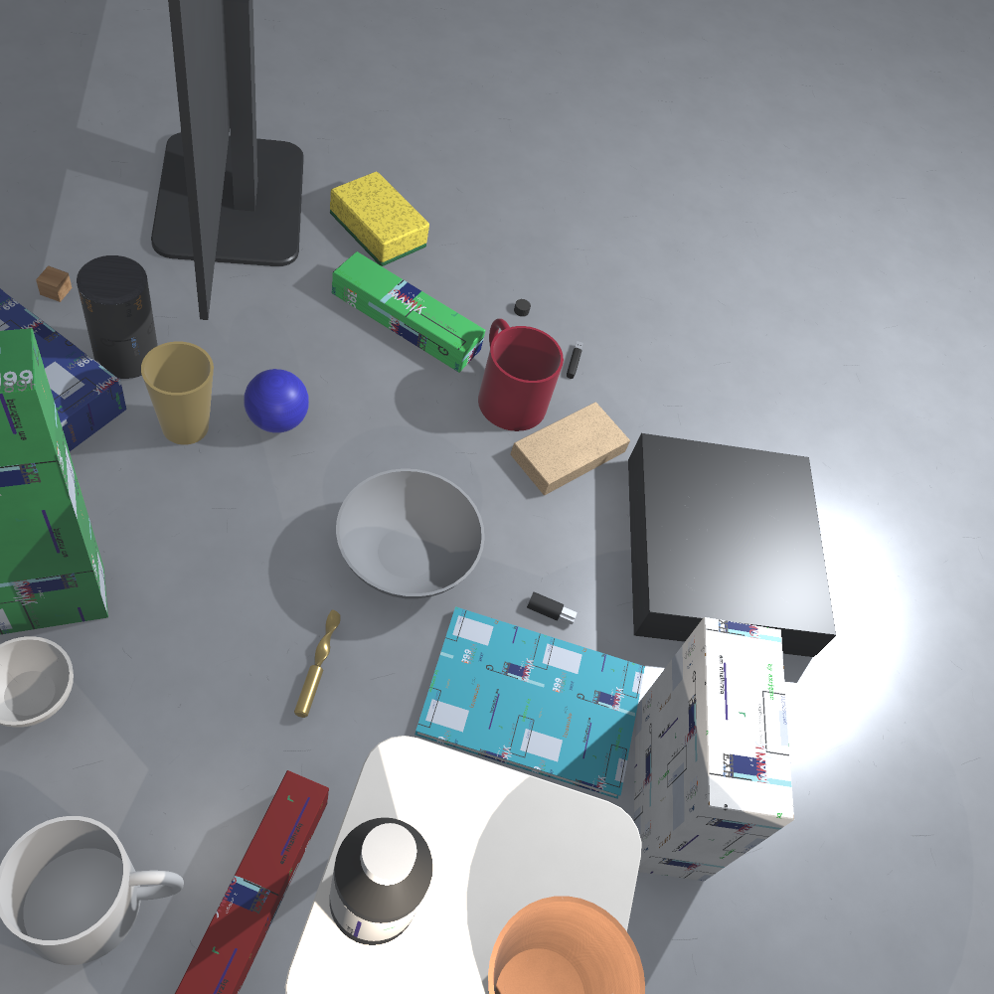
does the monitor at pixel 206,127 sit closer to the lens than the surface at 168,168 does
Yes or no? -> Yes
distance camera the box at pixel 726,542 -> About 1044 mm
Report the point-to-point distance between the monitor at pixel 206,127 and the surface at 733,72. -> About 990 mm
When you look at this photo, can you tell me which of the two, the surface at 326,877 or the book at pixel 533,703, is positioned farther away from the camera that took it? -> The book at pixel 533,703
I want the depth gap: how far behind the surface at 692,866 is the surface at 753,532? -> About 188 mm
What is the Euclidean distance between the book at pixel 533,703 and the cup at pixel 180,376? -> About 484 mm
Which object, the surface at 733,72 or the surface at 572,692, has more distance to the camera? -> The surface at 733,72
